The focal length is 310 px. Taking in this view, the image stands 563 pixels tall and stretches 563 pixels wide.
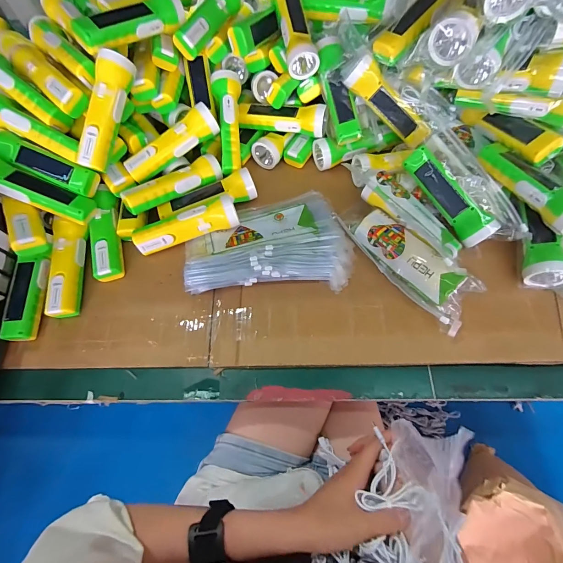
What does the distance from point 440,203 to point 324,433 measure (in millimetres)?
408

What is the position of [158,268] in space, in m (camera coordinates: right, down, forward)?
(-0.203, -0.021, 0.512)

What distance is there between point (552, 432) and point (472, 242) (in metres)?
1.001

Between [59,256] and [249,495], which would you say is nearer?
[249,495]

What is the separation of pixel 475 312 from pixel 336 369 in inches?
8.37

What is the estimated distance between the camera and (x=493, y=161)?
469mm

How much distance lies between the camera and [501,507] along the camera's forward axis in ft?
1.834

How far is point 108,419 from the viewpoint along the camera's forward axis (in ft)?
3.682

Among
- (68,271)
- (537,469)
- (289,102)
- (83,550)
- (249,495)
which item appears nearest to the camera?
(83,550)

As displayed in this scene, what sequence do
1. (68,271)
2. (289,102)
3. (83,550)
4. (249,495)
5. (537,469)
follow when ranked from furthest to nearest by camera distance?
(537,469)
(289,102)
(68,271)
(249,495)
(83,550)

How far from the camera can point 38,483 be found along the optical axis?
3.657ft

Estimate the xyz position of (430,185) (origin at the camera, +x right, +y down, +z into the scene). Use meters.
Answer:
(0.229, -0.147, 0.478)

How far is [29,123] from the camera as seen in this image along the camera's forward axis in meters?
0.469

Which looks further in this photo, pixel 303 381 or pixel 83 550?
pixel 303 381

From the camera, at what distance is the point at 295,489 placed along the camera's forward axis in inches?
16.91

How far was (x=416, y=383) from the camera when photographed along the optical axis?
425mm

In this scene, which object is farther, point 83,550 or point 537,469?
point 537,469

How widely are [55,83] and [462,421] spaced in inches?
53.29

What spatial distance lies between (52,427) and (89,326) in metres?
0.964

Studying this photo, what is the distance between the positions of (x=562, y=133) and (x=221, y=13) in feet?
1.849

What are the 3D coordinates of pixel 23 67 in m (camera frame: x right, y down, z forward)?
(-0.412, -0.341, 0.496)

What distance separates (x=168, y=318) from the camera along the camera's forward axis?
0.477 m

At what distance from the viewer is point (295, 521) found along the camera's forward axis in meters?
0.328
